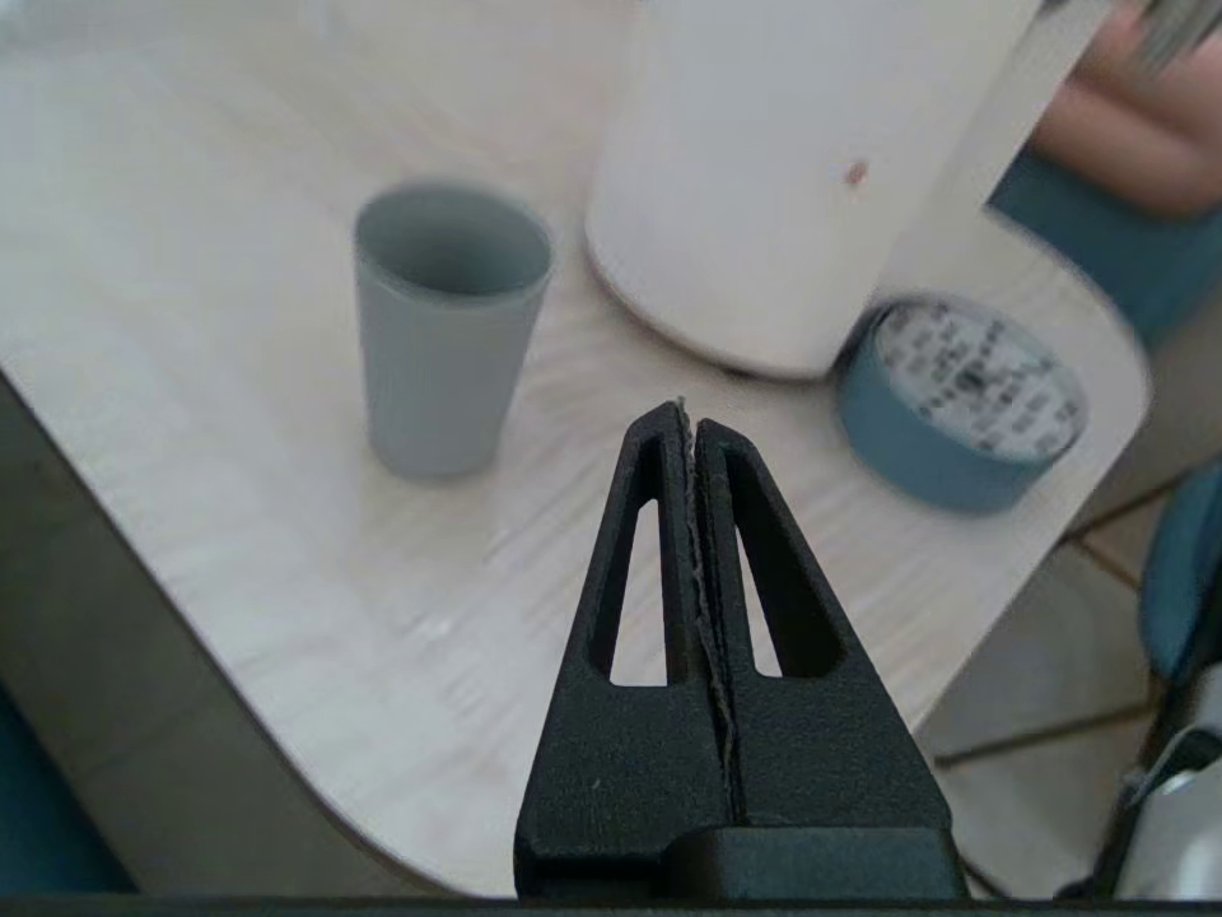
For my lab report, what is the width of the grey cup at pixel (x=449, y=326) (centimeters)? My estimate is 7.0cm.
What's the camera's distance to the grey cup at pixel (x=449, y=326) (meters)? It's 0.303m away.
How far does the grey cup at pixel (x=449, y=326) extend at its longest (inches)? About 5.0in.
